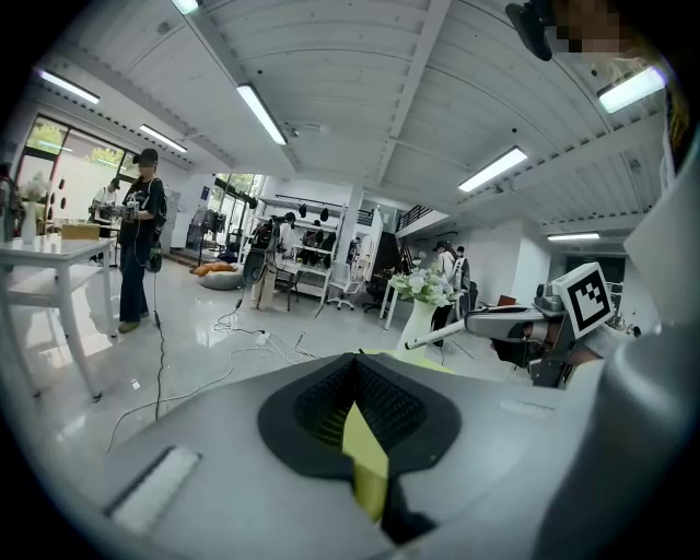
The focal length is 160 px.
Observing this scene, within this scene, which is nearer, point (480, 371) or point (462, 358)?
point (480, 371)

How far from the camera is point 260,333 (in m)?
1.560

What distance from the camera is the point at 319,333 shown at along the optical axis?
6.393ft

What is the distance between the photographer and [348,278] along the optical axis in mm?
3023

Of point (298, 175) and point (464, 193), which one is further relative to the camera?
point (298, 175)

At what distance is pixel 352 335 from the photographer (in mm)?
2100

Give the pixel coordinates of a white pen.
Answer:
[438, 338]

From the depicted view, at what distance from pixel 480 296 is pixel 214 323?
205.88 inches

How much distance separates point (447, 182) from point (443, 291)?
324.6cm

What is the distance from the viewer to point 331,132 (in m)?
2.051

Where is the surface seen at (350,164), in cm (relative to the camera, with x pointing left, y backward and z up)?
(4.4, -291.7, 226.1)

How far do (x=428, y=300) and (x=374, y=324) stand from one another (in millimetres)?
2328

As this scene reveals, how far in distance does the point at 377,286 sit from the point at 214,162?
4.874 meters

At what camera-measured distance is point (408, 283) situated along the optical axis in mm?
475

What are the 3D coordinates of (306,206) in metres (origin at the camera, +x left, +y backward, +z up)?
(0.878, -2.958, 1.376)

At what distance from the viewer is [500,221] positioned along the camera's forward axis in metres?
3.189

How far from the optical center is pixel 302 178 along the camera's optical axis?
341.1cm

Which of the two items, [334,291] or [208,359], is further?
[334,291]
